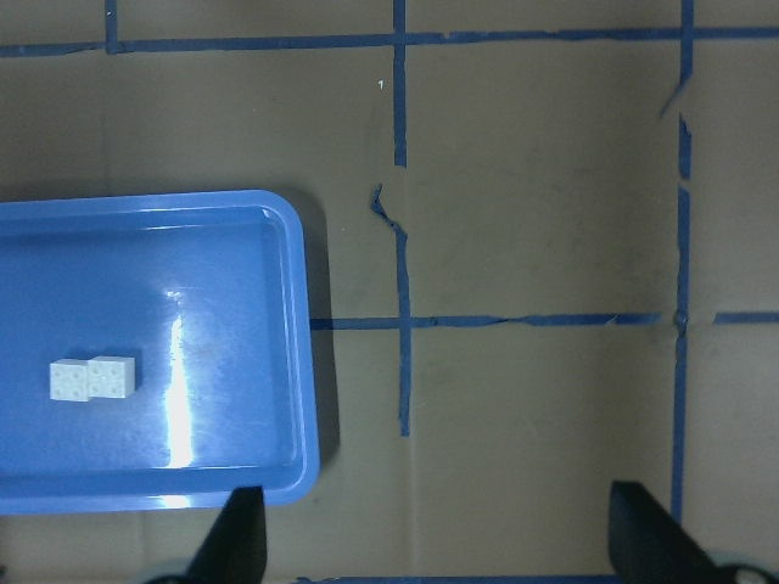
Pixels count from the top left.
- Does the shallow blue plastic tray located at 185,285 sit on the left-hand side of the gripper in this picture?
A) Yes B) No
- A
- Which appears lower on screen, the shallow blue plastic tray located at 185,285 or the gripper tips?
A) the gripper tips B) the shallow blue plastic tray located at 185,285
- A
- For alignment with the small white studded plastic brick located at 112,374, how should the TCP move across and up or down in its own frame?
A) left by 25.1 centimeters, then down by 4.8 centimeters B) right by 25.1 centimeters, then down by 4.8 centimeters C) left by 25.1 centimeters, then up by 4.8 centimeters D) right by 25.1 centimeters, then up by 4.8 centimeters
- A
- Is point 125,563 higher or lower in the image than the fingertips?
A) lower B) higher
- A
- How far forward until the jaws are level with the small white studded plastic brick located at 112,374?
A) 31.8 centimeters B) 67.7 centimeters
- A
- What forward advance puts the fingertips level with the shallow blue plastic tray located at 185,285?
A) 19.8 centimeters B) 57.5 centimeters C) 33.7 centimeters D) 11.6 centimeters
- C
